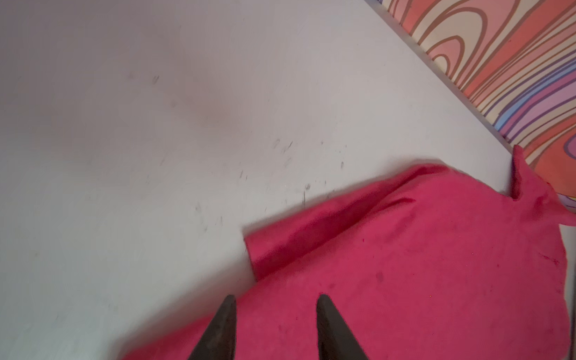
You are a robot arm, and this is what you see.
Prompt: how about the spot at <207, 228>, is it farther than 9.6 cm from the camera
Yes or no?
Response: yes

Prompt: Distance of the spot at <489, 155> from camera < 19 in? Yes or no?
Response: yes

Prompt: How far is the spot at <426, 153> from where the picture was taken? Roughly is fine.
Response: Around 29 cm.

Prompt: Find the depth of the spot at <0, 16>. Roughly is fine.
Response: Close to 12 cm.

